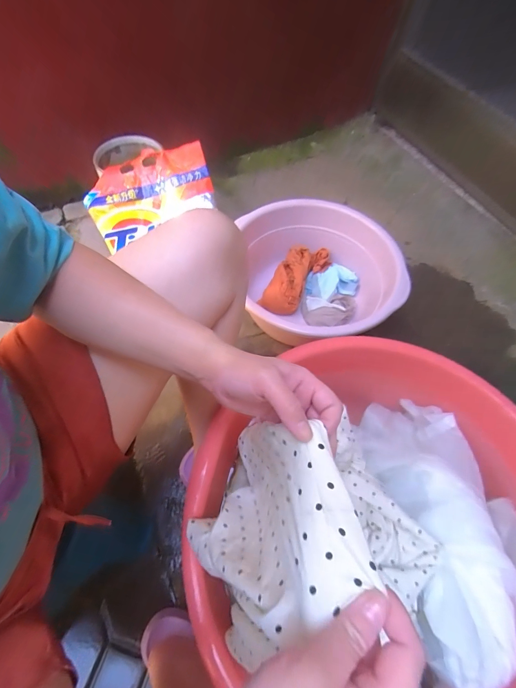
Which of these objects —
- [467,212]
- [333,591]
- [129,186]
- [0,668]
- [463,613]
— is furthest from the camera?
[467,212]

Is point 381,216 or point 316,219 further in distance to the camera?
point 381,216

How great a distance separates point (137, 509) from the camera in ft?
2.06

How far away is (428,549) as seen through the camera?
1.492 ft

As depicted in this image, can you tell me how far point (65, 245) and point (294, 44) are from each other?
1.503 feet

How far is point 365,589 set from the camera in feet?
0.65

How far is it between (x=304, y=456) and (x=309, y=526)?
50 millimetres

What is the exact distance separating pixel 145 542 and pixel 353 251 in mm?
842

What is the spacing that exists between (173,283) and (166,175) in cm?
57.0

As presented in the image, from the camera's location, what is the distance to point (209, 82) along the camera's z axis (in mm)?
831

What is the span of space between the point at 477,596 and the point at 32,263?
0.68 meters

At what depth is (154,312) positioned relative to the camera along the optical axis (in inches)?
12.80

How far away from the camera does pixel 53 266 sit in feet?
1.04

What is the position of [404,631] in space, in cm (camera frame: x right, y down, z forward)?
(8.4, 16.5, 18.3)

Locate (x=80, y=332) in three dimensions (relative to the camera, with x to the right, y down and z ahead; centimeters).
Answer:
(-18.8, -1.2, 33.8)

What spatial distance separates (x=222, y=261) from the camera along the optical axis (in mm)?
414

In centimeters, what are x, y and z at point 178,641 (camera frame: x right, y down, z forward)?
(-11.9, 44.2, 47.6)

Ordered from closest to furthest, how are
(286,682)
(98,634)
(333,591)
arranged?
(286,682), (333,591), (98,634)

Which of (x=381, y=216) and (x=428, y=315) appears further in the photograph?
(x=381, y=216)

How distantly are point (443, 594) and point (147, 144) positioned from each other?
1180 millimetres

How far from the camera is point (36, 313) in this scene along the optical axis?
34.4cm

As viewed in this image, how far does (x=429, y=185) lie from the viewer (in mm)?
1042

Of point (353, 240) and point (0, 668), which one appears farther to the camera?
point (353, 240)
